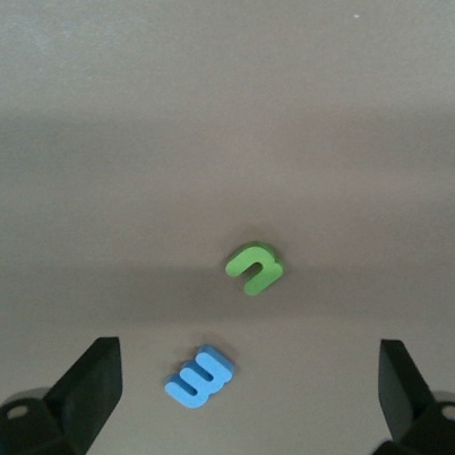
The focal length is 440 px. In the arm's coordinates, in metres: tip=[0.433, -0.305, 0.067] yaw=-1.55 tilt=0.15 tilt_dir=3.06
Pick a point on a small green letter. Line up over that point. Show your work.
Small green letter: pixel (257, 252)
Going straight down, the gripper lands at: (259, 286)
Error right in the picture ~ 0.000 m
Error up in the picture ~ 0.019 m
Picture right, in the arm's axes = (cos(yaw), sin(yaw)) = (cos(-1.55), sin(-1.55)) = (0.021, -1.000)
Picture up, in the arm's axes = (-sin(yaw), cos(yaw)) = (1.000, 0.021)
Move = error right * picture right + error up * picture up = 0.000 * (0.021, -1.000) + 0.019 * (1.000, 0.021) = (0.019, 0.000) m
New position = tip + move = (0.433, -0.305) + (0.019, 0.000) = (0.452, -0.305) m
Length of the move = sqrt(0.019**2 + 0.000**2) = 0.019 m
Lined up before moving (within 0.02 m)? 0.019 < 0.02, so yes
